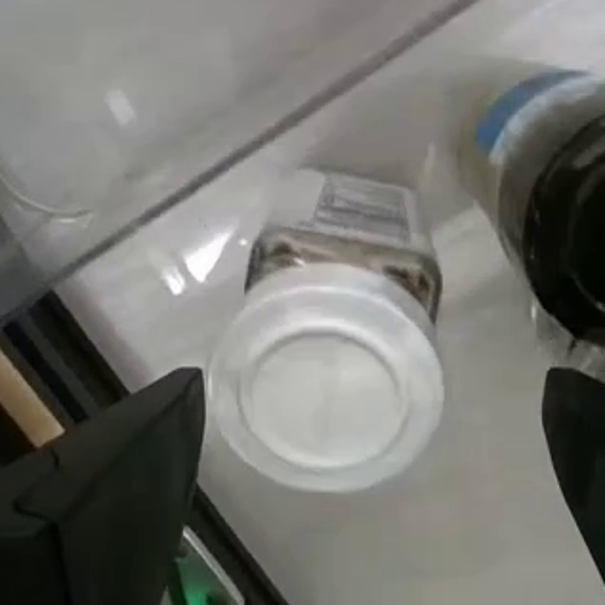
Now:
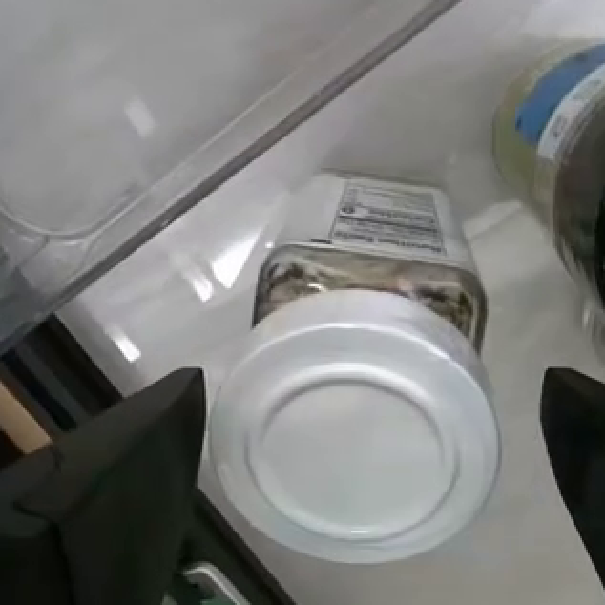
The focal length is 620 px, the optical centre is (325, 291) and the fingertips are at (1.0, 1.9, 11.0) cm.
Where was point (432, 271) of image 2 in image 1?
[397, 254]
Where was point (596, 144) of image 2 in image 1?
[531, 154]
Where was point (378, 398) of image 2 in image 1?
[348, 348]
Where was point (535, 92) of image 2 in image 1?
[493, 109]
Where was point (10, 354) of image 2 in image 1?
[11, 326]
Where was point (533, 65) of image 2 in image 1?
[496, 85]
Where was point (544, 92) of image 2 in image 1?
[500, 109]
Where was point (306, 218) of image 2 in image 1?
[291, 206]
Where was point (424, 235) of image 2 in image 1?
[392, 225]
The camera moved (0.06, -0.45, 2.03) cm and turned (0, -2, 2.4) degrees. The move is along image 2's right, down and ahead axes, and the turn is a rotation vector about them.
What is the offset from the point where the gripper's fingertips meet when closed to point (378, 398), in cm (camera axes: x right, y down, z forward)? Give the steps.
In image 1: (348, 348)
Lens distortion: small
With the camera's turn undone = (348, 348) rotated by (0, 2, -2.4) degrees = (372, 347)
Shift in y = 347 − 398 = -51 px
Pixels from centre = 347 − 291 = 56 px
Depth = (focal length × move down − pixels from centre × move ahead) ÷ shift = (620 × (-0.45) − 56 × 2.03) ÷ (-51) = (-279 − 113.68) ÷ (-51) = -392.68 ÷ (-51) = 7.7 cm
Right of the camera = (x − centre x) × depth ÷ focal length = (378 − 325) × 7.7 ÷ 620 = 0.7 cm
Down from the camera = (y − centre y) × depth ÷ focal length = (398 − 291) × 7.7 ÷ 620 = 1.3 cm
From the fingertips = (right, down, depth) − fingertips = (0.7, 1.3, 7.7) − (1.0, 1.9, 11.0) = (-0.3, -0.6, -3.3) cm
Is that point where the fingertips would close? maybe
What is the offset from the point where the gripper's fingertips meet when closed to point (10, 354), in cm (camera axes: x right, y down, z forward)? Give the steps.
In image 1: (11, 326)
Lens distortion: small
With the camera's turn undone = (11, 326) rotated by (0, 2, -2.4) degrees = (39, 338)
Shift in x = 39 − 10 = 29 px
Pixels from centre = 39 − 325 = -286 px
Depth = (focal length × move right − pixels from centre × move ahead) ÷ shift = (620 × 0.06 − (-286) × 2.03) ÷ 29 = (37.2 − (-580.58)) ÷ 29 = 617.78 ÷ 29 = 21.3 cm
Right of the camera = (x − centre x) × depth ÷ focal length = (10 − 325) × 21.3 ÷ 620 = -10.8 cm
Down from the camera = (y − centre y) × depth ÷ focal length = (354 − 291) × 21.3 ÷ 620 = 2.2 cm
From the fingertips = (right, down, depth) − fingertips = (-10.8, 2.2, 21.3) − (1.0, 1.9, 11.0) = (-11.8, 0.3, 10.3) cm
Is that point where the fingertips would close? no
